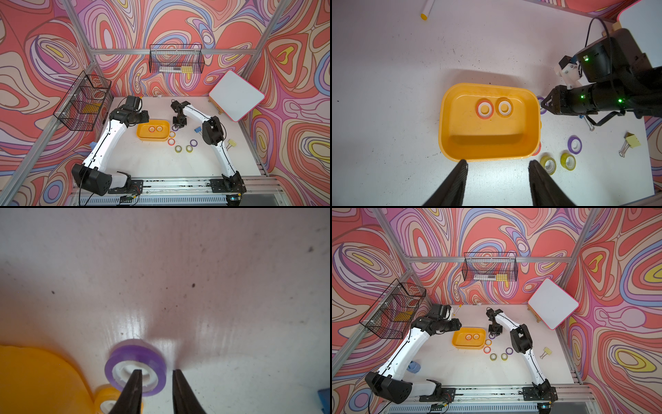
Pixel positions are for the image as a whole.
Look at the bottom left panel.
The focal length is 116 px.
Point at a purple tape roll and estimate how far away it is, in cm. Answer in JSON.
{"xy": [135, 356], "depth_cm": 9.0}
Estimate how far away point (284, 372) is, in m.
0.09
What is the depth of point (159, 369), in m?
0.09
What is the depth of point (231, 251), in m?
0.06
